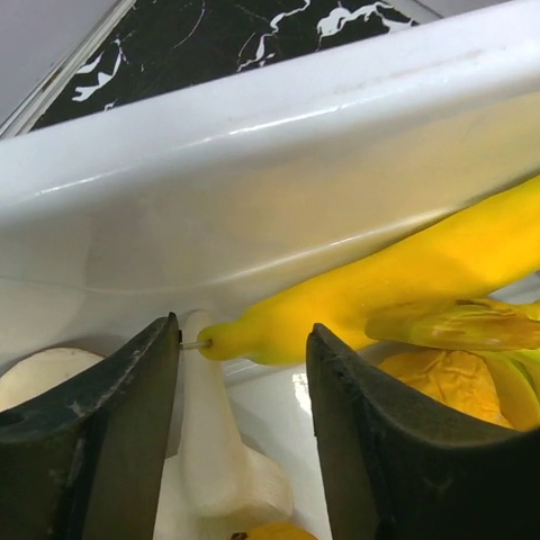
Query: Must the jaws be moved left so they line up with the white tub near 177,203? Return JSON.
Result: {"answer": true}
